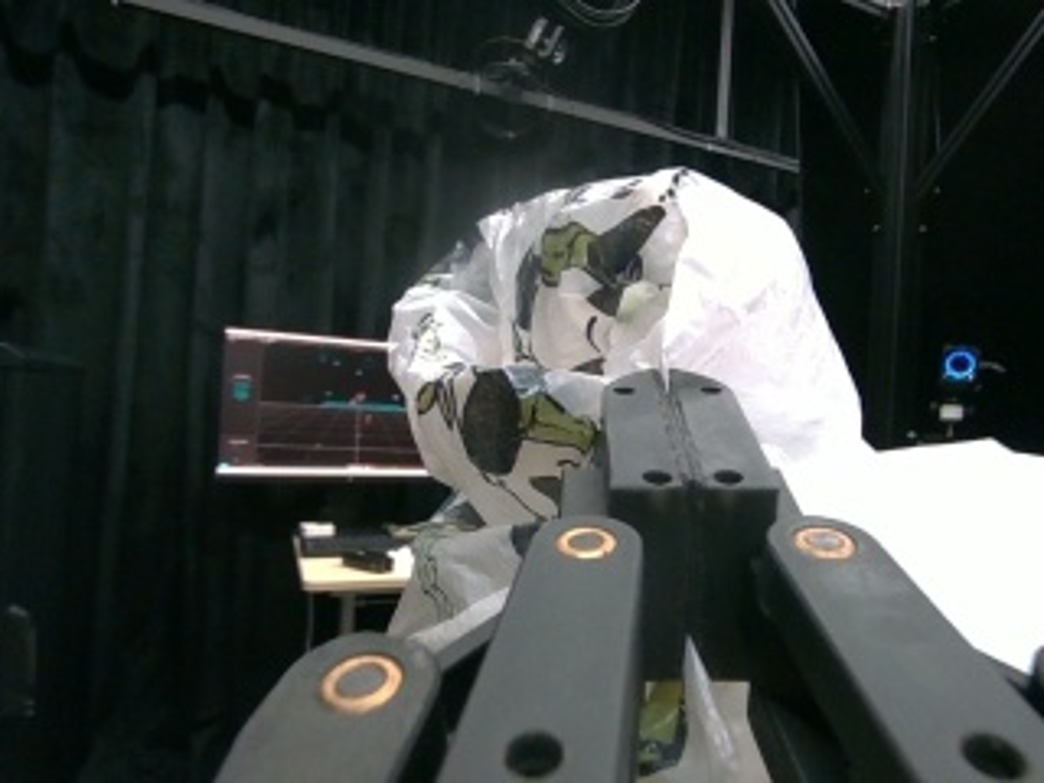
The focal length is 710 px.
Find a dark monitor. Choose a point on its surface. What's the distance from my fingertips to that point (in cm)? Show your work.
Where the fingertips would meet: pixel (657, 434), depth: about 11.2 cm
Dark monitor: pixel (314, 415), depth: about 169.7 cm
Forward = object depth - fingertip depth = 169.7 - 11.2 = 158.5 cm
Right of the fingertips: about -67.3 cm
Down from the fingertips: about 5.0 cm
Distance = sqrt(forward^2 + right^2 + down^2) = sqrt(158.5^2 + (-67.3)^2 + 5.0^2) = 172.3 cm
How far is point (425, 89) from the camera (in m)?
2.066
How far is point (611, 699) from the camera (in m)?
0.053
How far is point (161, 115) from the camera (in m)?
1.794
